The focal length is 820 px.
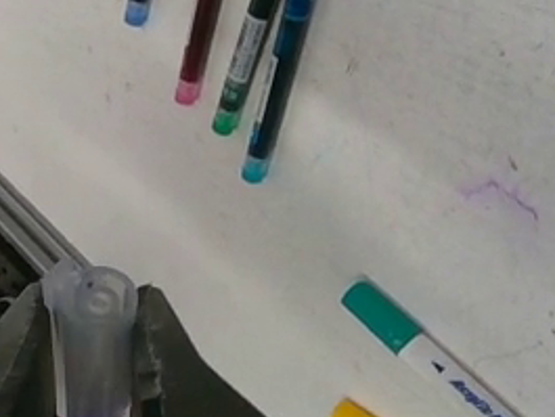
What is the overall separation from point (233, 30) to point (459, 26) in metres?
0.104

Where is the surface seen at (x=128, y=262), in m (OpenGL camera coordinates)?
(-0.085, -0.031, -0.458)

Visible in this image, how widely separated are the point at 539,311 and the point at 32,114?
0.326 m

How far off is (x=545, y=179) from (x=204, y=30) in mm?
149

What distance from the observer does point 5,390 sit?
8.9 centimetres

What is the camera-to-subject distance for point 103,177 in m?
0.448

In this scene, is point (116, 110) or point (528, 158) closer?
point (528, 158)

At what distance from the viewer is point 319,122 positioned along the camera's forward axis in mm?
319

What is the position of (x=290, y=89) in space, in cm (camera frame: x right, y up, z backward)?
(0.4, 4.6, -32.3)

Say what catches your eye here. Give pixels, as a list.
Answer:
- clear cap [91,323]

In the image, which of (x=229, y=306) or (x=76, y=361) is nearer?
(x=76, y=361)

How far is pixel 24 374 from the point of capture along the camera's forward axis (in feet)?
0.314

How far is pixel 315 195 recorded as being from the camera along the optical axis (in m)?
0.334

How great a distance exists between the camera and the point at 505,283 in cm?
28.4

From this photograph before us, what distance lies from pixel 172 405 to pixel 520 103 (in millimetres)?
196

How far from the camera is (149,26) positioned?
14.76 inches

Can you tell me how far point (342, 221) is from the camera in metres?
0.327

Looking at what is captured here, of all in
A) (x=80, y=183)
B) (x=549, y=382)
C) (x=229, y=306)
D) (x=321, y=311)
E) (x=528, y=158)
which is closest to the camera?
(x=528, y=158)
